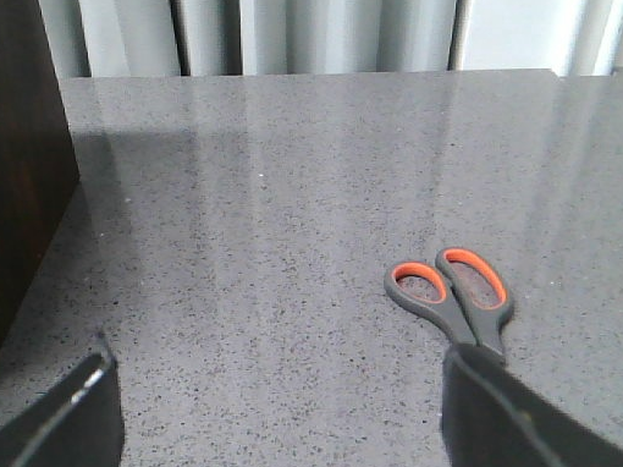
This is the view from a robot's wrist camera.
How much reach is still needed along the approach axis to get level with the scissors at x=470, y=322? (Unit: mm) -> roughly 227 mm
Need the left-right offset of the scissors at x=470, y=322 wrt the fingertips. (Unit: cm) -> right 12.0 cm
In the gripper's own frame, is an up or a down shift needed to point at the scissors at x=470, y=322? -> down
